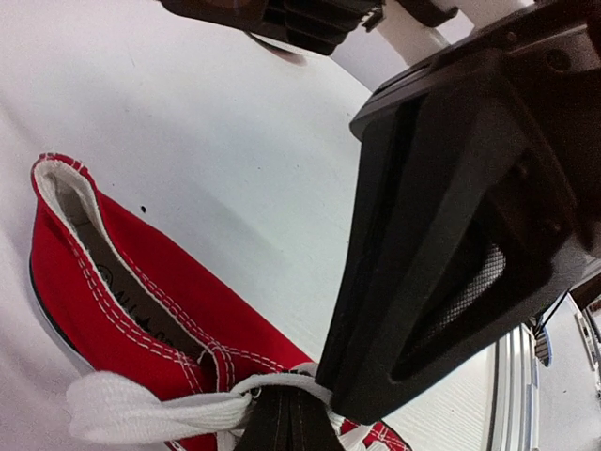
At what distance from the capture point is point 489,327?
6.8 cm

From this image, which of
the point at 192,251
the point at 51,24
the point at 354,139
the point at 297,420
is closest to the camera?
the point at 297,420

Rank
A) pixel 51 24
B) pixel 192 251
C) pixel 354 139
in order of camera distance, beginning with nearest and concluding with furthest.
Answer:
pixel 192 251, pixel 51 24, pixel 354 139

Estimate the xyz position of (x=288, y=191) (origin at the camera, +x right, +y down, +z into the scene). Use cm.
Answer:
(-0.3, -2.2, 25.1)

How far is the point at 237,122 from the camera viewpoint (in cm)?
26.8

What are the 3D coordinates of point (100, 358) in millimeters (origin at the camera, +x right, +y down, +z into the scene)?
(-60, 43, 81)

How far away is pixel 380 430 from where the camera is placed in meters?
0.133

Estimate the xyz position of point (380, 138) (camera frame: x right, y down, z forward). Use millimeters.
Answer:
(24, -22, 82)

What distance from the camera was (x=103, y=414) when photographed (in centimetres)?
7.0

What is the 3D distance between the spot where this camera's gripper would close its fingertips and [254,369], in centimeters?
1.4

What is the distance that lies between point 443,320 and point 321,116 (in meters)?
0.315

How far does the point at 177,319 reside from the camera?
0.103 meters

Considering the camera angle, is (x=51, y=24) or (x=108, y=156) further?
(x=51, y=24)

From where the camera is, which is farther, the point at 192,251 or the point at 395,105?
the point at 192,251

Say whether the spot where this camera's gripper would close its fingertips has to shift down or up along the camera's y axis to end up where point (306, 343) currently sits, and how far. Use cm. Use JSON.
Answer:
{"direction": "down", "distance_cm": 2.2}

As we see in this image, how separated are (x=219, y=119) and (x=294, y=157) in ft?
0.243

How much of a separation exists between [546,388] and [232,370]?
431 millimetres

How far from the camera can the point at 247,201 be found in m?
0.222

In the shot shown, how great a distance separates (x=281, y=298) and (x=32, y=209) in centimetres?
15.5

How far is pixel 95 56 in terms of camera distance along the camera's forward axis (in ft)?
0.726

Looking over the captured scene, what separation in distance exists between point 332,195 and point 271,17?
0.714ft

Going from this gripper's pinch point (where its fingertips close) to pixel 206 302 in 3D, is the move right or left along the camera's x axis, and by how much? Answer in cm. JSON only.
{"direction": "left", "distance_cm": 3.3}

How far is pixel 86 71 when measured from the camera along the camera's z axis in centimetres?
20.7

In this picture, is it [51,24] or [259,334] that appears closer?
[259,334]

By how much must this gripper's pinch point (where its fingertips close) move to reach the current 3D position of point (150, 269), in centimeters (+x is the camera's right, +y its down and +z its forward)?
(-5.3, -3.4, 1.6)

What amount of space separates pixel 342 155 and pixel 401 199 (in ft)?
0.889

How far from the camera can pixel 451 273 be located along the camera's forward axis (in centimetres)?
8.8
